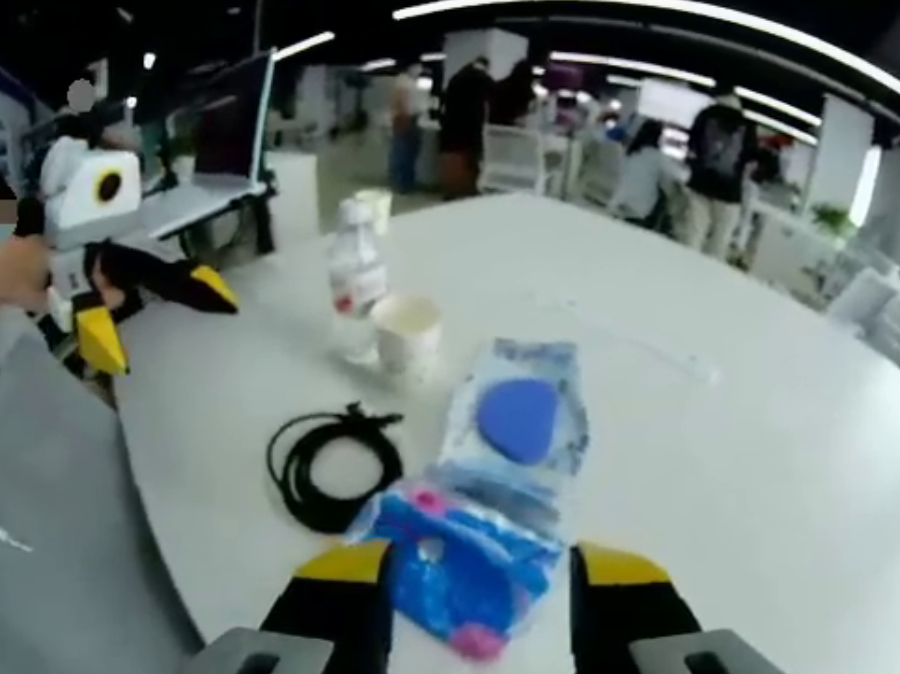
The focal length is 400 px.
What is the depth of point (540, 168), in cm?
261.2
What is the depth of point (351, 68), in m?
3.890
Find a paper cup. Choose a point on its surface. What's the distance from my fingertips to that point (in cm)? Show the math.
Where the fingertips would meet: pixel (511, 534), depth ≈ 12.8 cm
Paper cup: pixel (407, 320), depth ≈ 36.5 cm
Forward = object depth - fingertip depth = 36.5 - 12.8 = 23.7 cm
Right of the fingertips ≈ -7.8 cm
Down from the fingertips ≈ -10.5 cm
Straight-line distance = √(forward² + right² + down²) = √(23.7² + (-7.8)² + (-10.5)²) = 27.1 cm
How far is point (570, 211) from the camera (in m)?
1.034
